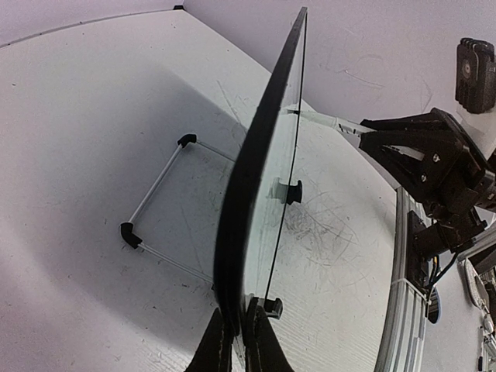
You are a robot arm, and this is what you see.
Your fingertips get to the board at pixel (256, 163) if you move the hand 3 millimeters to the right, 65 millimeters up and 6 millimeters back.
